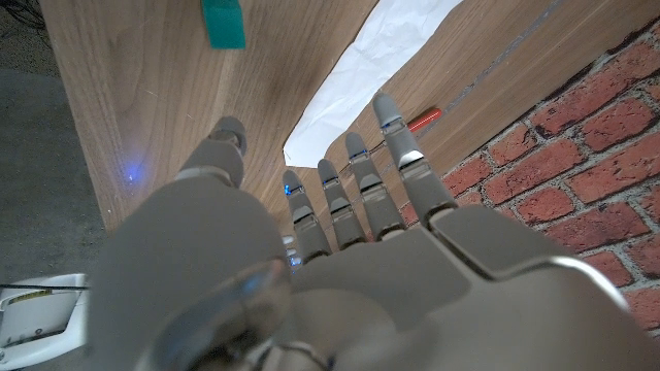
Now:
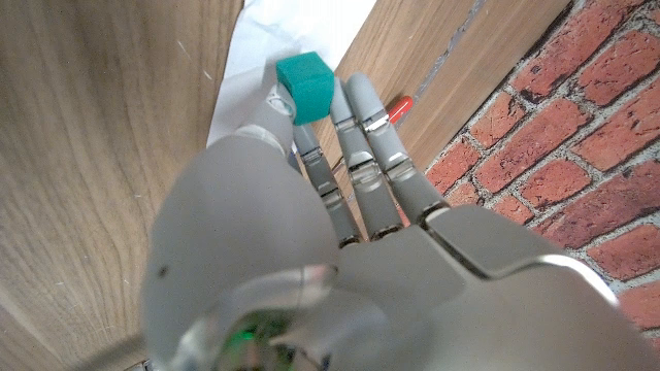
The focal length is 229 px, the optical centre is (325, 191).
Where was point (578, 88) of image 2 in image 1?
[581, 133]
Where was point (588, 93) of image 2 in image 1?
[587, 139]
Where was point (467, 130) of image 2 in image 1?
[486, 148]
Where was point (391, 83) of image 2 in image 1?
[428, 98]
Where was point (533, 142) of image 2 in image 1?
[536, 169]
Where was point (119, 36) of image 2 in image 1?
[311, 54]
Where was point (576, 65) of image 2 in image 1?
[584, 115]
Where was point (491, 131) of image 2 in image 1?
[505, 153]
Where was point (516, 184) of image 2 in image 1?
[515, 201]
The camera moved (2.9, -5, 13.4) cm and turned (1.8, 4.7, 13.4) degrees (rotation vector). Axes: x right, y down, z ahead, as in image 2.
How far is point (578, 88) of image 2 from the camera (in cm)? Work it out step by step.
In image 1: (581, 133)
Lens distortion: small, but non-square pixels can throw off triangulation
Depth by eye ≈ 36.7 cm
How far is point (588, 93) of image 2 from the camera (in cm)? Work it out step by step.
In image 1: (587, 139)
Lens distortion: small, but non-square pixels can throw off triangulation
Depth by eye ≈ 36.1 cm
